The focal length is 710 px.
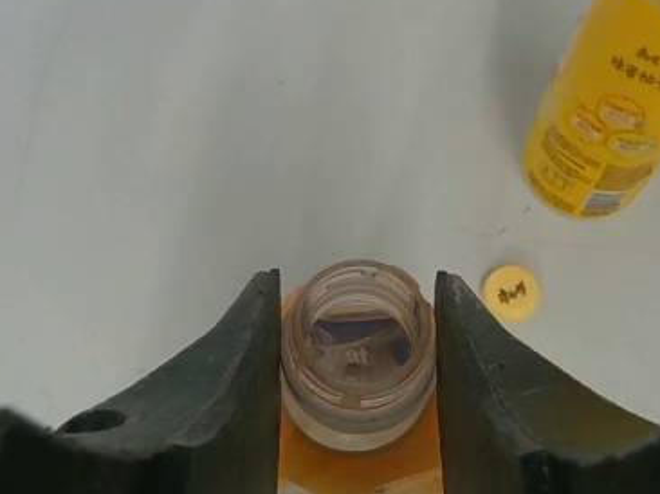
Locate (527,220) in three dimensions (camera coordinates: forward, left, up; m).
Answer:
(0.393, -0.112, 0.015)

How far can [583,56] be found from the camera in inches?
11.17

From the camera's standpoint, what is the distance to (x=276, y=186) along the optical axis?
0.416m

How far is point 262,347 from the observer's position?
0.356ft

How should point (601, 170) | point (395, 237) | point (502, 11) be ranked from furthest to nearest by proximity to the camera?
1. point (502, 11)
2. point (395, 237)
3. point (601, 170)

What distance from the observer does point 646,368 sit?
0.362 meters

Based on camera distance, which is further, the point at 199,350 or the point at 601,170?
the point at 601,170

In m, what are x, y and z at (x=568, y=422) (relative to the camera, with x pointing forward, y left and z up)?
(0.074, -0.025, -0.019)

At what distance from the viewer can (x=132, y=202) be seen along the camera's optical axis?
0.423 metres

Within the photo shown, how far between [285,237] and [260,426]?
0.302m

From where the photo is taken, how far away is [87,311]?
0.405 meters

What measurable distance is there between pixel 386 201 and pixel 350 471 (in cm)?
26.6

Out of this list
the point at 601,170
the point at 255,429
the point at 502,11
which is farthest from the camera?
the point at 502,11

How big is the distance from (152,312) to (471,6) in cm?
27.1

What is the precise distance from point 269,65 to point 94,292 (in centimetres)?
17.2

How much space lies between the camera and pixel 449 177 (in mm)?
406

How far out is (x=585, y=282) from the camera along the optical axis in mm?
379

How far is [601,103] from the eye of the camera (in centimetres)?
28.5

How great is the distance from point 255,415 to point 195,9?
40.8cm

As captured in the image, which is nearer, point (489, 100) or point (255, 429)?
point (255, 429)

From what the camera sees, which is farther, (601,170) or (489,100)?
(489,100)

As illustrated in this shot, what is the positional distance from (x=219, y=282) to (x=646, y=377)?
23.5cm

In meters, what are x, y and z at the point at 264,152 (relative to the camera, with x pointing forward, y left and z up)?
(0.424, 0.039, 0.057)
